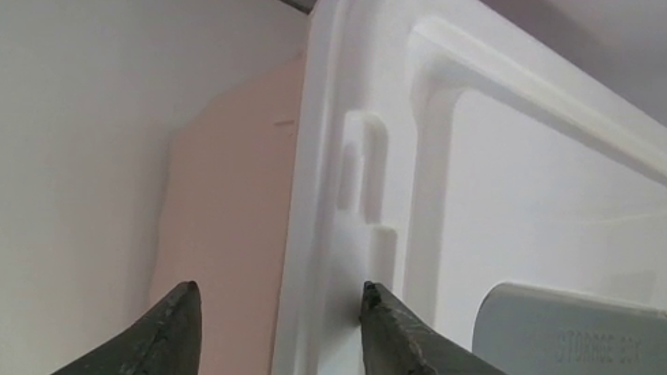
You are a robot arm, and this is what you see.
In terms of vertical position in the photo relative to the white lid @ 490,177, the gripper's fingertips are further down.
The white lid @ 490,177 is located 7 cm from the end effector's fingertips.
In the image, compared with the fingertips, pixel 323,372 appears lower.
